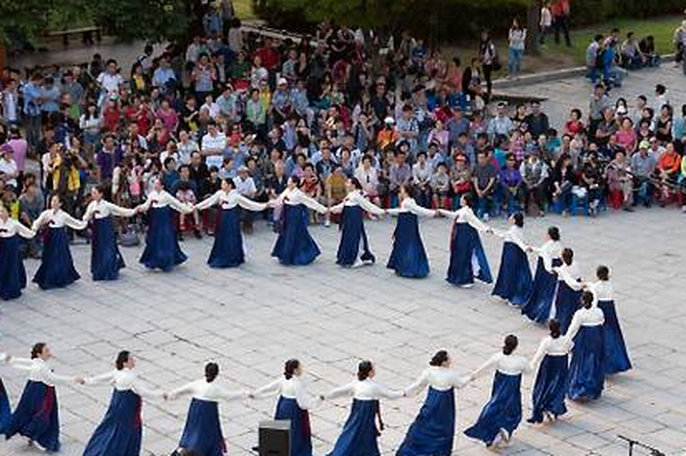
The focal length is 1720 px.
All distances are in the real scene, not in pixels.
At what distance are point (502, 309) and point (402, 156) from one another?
406cm

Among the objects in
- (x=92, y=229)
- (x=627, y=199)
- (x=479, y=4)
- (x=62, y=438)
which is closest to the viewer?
(x=62, y=438)

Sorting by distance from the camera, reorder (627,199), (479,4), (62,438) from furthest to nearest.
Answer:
(479,4) → (627,199) → (62,438)

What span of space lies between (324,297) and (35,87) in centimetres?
736

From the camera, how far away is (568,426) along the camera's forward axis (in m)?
17.0

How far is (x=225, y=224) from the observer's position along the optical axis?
21.7 metres

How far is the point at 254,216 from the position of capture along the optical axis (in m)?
23.8

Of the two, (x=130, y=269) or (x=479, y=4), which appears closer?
(x=130, y=269)

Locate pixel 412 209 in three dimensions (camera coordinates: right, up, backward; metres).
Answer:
(0.85, 0.22, -21.08)

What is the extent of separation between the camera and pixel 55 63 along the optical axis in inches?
1260

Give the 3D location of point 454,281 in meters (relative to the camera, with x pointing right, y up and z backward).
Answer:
(1.37, -0.66, -21.24)

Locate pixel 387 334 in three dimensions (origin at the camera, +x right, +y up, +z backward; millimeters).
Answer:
(509, -1207, -19519)

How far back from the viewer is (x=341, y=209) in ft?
71.5

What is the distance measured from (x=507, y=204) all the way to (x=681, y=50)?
1051 cm

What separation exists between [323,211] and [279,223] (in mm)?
1451

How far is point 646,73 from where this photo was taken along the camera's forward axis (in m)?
33.6

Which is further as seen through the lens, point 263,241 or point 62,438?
point 263,241

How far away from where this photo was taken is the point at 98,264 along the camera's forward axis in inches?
835

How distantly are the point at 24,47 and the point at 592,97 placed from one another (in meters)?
10.5

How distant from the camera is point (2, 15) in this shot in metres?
27.2

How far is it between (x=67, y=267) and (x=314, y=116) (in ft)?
22.6

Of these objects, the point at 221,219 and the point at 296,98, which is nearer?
the point at 221,219

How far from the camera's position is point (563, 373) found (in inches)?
659
